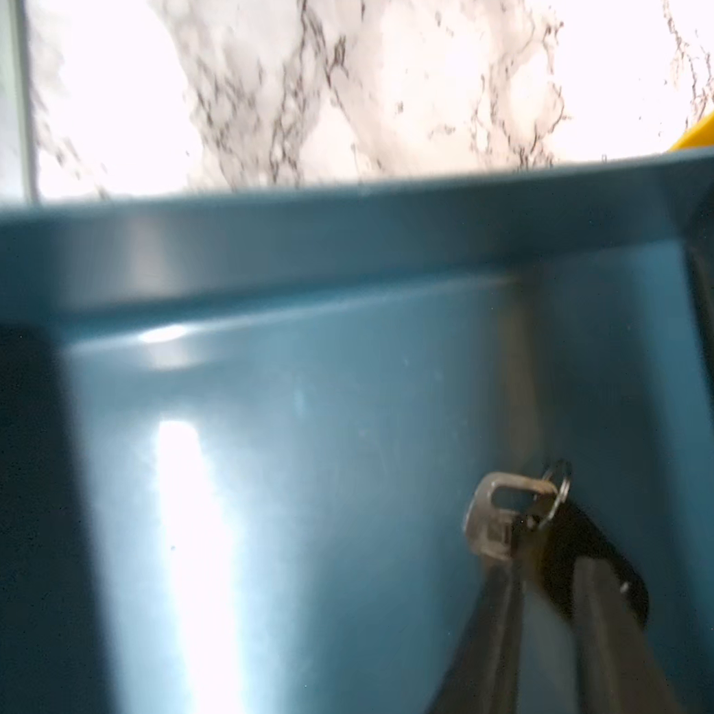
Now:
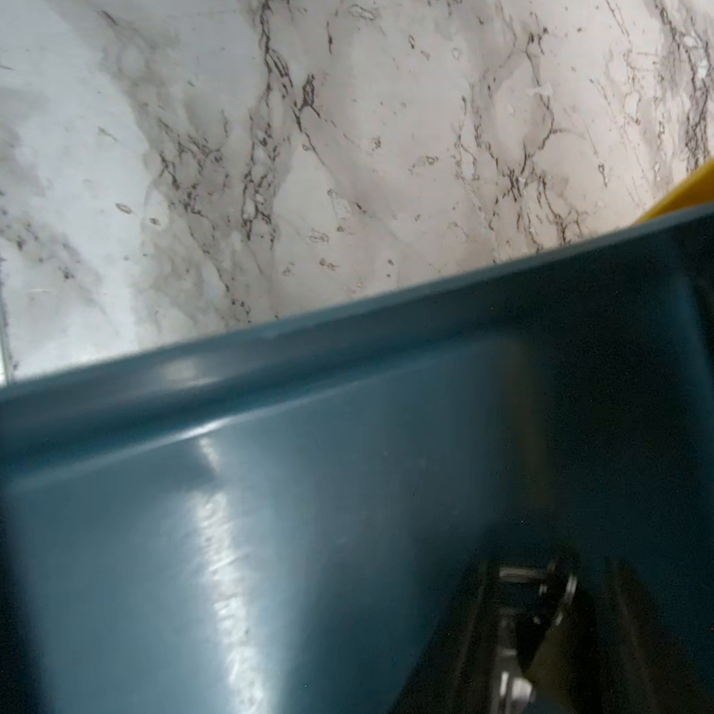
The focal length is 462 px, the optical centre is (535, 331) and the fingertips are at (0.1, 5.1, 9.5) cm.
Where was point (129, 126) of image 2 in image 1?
[171, 62]
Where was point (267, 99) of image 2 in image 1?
[300, 53]
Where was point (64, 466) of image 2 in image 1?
[115, 337]
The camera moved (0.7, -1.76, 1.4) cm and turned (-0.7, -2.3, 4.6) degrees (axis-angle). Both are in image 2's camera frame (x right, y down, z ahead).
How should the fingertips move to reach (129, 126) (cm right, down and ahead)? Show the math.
Same point in image 1: (171, 62)
Lens distortion: small
Corrected for the turn = (171, 62) rotated by (0.7, 2.3, -4.6) degrees = (178, 92)
Shift in x = 178 - 129 = 49 px
Pixels from centre = 178 - 535 = -357 px
Depth = (focal length * move right - pixels from centre * move ahead) / shift = (462 * 0.7 - (-357) * 1.4) / 49 = (323.4 - (-499.8)) / 49 = 823.2 / 49 = 16.8 cm
Right of the camera: about -14.9 cm
Down from the camera: about -7.0 cm
Offset = (right, down, depth) - fingertips = (-14.9, -7.0, 16.8) - (0.1, 5.1, 9.5) = (-15.0, -12.1, 7.3) cm
Between the fingers? no
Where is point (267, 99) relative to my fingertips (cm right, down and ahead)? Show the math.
Same point in image 1: (300, 53)
Lens distortion: small, but non-square pixels can throw off triangulation
Depth by eye: about 18.2 cm
Right of the camera: about -10.7 cm
Down from the camera: about -8.6 cm
Offset = (right, down, depth) - fingertips = (-10.7, -8.6, 18.2) - (0.1, 5.1, 9.5) = (-10.8, -13.7, 8.7) cm
Between the fingers? no
